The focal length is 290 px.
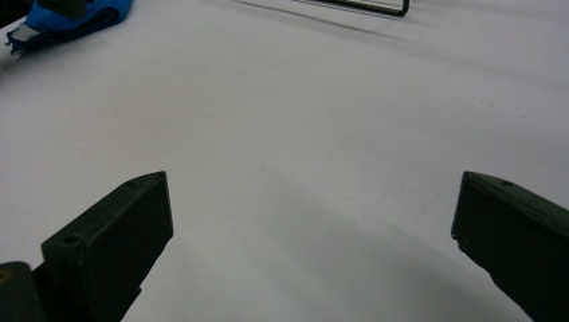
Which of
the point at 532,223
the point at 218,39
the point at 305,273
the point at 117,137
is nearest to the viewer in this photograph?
the point at 532,223

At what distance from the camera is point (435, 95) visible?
17.0 cm

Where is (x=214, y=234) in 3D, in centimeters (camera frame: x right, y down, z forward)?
(-3.6, 3.7, 15.0)

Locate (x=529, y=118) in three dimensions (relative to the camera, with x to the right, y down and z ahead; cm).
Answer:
(12.5, -2.2, 14.7)

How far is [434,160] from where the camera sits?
0.146m

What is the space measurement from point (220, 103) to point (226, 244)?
0.358ft

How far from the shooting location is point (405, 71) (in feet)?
0.616

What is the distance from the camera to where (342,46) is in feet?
0.721

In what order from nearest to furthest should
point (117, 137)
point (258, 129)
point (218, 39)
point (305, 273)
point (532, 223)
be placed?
1. point (532, 223)
2. point (305, 273)
3. point (258, 129)
4. point (117, 137)
5. point (218, 39)

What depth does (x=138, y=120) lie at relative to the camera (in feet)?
0.737

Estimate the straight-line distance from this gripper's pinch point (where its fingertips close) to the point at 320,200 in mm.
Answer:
38

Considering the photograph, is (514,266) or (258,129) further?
(258,129)

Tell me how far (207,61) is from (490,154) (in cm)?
21.8

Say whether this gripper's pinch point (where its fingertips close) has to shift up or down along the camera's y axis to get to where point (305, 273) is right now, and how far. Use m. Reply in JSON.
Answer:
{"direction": "down", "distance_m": 0.041}

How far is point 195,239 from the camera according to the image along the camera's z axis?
0.495 ft

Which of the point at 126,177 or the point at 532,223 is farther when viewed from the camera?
the point at 126,177

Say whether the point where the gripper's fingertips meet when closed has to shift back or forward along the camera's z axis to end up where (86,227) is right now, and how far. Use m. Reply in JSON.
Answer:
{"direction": "back", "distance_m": 0.051}

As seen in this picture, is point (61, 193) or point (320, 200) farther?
point (61, 193)

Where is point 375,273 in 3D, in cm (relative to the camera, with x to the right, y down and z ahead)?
(3.8, 4.7, 12.1)

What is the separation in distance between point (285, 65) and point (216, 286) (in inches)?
6.38

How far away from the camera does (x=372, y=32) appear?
22.1 centimetres

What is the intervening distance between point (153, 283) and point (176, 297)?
16 millimetres

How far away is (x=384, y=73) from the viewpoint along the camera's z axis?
0.191 metres

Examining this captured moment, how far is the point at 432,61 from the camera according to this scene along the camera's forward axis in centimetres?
18.8

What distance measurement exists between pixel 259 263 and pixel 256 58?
16.7 cm

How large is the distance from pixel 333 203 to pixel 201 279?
0.073m

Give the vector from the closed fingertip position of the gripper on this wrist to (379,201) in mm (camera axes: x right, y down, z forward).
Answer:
(37, 11, 27)
